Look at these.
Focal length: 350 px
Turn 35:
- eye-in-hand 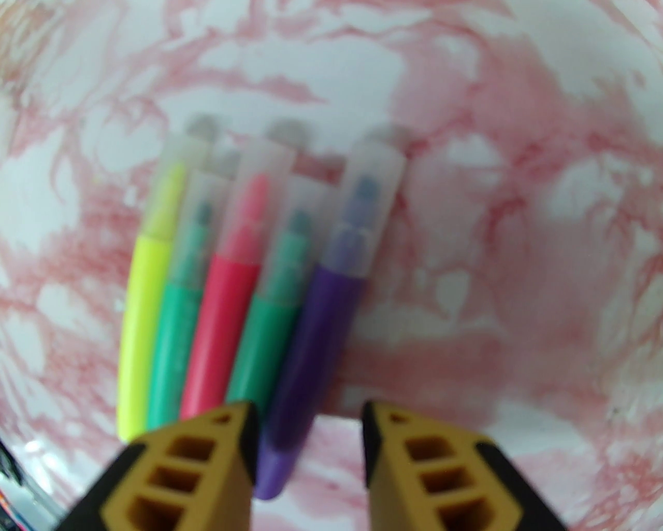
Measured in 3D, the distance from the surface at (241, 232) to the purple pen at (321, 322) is 1.3 inches.
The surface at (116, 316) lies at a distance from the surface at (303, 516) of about 4.7 inches.
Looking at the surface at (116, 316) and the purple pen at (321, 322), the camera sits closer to the purple pen at (321, 322).
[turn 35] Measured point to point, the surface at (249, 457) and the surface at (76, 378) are 5.0 inches apart.
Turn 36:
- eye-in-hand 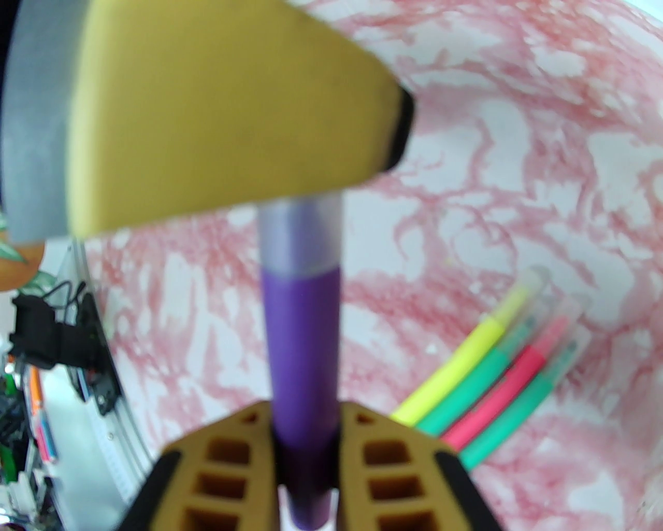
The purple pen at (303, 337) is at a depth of 2.2 inches.
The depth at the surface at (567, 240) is 6.4 inches.
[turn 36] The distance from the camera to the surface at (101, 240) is 19.5 inches.
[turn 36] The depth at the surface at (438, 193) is 8.6 inches.
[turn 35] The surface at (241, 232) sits 3.9 inches from the camera.
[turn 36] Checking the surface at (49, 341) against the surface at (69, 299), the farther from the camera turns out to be the surface at (69, 299).
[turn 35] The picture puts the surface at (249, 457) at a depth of 3.0 inches.
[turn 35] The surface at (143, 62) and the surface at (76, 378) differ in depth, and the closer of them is the surface at (143, 62).
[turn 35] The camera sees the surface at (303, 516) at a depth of 4.5 inches.
